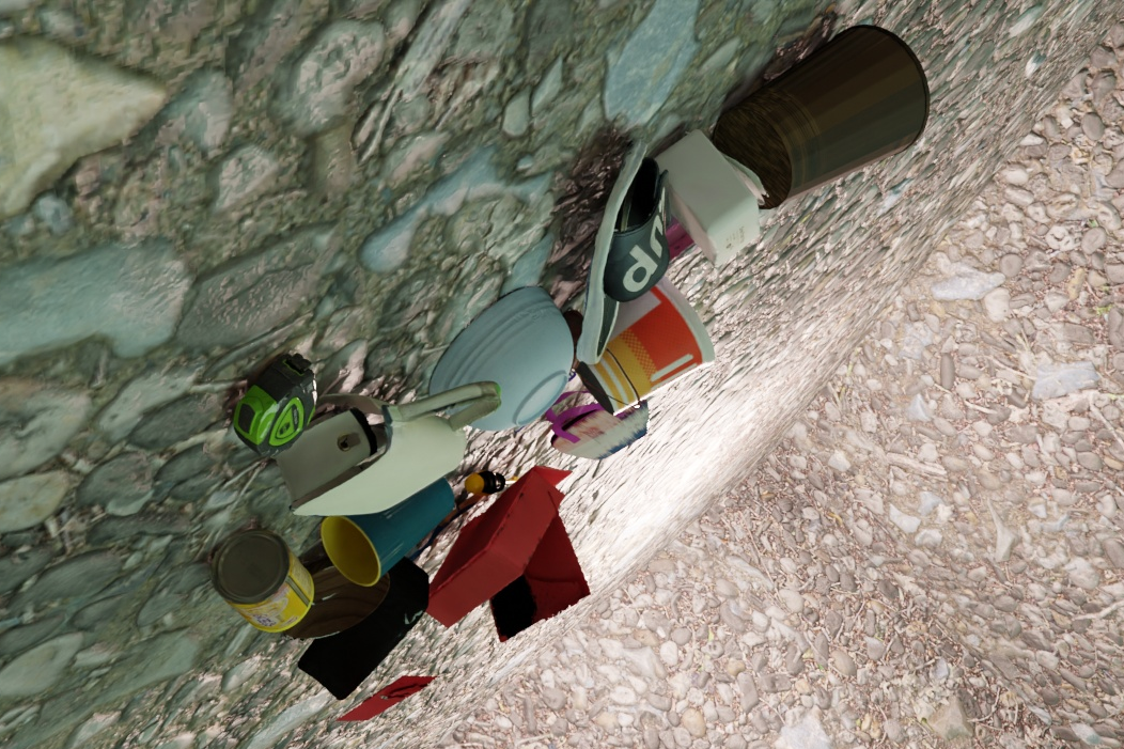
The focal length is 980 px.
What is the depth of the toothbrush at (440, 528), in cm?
120.7
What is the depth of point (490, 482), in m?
1.194
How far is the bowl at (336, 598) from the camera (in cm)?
100.0
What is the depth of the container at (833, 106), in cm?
93.6
